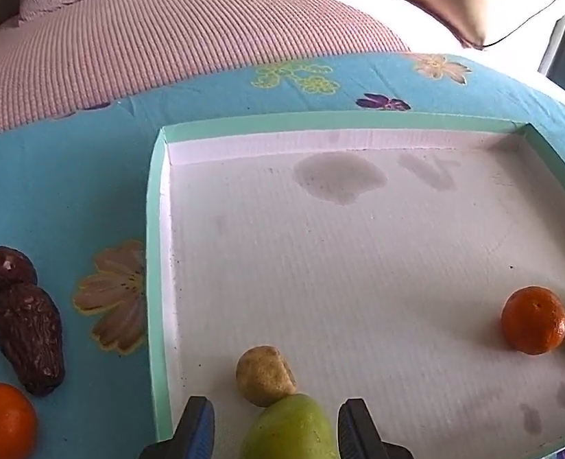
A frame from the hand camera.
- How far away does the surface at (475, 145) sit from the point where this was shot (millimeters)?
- about 310 millimeters
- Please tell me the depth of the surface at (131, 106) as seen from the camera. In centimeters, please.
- about 33.2 centimeters
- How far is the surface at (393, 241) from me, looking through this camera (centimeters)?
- about 23.9 centimeters
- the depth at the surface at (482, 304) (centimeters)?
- about 21.4 centimeters
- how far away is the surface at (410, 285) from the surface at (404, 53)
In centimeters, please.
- about 32.8 centimeters
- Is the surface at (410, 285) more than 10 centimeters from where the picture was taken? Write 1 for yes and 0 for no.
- 1
